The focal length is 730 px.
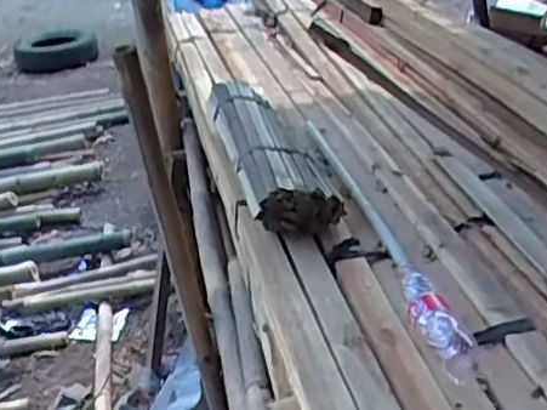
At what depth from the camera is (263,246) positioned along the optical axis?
3.928ft

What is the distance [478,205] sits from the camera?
4.356ft

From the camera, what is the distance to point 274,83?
6.679ft

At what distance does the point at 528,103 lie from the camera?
1680mm

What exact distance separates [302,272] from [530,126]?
841 mm

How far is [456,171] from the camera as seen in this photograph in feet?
4.81

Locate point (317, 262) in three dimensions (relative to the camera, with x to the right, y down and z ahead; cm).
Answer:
(6.9, 9.1, 115.8)

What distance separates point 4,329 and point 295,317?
2035 millimetres

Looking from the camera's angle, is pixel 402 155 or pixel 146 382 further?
pixel 146 382

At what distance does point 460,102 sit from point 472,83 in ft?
0.20

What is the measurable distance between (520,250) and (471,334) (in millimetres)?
278

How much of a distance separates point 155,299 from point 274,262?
1560 mm

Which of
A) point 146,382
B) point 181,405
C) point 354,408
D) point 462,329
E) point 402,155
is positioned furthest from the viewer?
point 146,382

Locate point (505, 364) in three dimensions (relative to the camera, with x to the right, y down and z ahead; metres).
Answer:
(0.299, 0.206, 0.944)

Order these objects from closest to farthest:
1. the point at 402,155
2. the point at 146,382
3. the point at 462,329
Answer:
1. the point at 462,329
2. the point at 402,155
3. the point at 146,382

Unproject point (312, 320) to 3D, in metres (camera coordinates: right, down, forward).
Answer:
(0.054, 0.162, 1.027)

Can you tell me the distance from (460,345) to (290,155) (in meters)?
0.50

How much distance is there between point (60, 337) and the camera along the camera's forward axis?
2708 mm

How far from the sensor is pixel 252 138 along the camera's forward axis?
137.7 centimetres

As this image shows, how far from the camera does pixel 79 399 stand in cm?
237.2

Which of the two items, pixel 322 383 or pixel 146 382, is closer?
pixel 322 383

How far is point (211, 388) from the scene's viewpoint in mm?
1520
